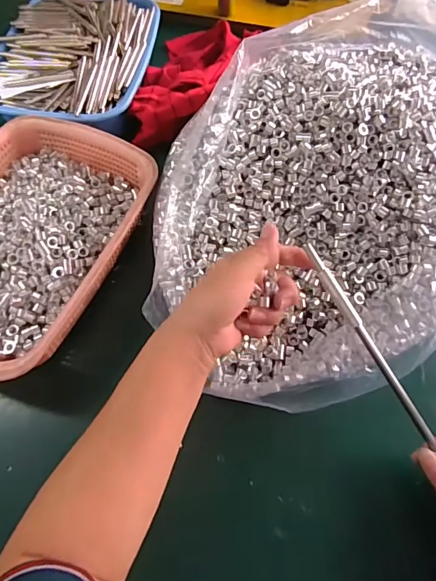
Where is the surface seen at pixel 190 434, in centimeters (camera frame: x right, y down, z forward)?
(-2.4, 13.3, 44.1)

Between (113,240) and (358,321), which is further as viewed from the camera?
(113,240)

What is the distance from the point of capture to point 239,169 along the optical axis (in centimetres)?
45.0

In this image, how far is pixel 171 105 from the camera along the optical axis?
51.7 cm

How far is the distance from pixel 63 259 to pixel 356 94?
0.371 m

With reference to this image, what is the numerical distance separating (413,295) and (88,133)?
42.1cm

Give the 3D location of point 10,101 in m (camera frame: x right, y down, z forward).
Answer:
(-0.266, -0.250, 0.529)

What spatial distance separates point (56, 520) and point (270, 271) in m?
0.253

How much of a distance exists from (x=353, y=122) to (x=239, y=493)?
0.393 meters

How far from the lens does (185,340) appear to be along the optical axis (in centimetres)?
35.6

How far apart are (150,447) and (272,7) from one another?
711 mm

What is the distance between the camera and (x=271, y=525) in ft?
1.423

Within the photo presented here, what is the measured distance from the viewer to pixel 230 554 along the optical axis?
16.62 inches

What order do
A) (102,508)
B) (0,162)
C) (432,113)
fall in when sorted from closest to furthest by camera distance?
(102,508) < (432,113) < (0,162)

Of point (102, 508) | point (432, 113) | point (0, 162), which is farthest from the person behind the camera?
point (0, 162)

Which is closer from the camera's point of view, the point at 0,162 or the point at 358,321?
the point at 358,321

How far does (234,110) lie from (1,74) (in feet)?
1.111

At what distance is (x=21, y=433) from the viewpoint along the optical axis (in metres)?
0.452

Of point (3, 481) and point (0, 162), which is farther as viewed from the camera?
point (0, 162)

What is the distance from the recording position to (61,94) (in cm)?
53.4

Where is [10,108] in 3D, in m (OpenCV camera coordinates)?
(-0.270, -0.244, 0.539)

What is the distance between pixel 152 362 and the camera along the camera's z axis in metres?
0.359

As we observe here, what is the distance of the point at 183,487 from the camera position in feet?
1.422
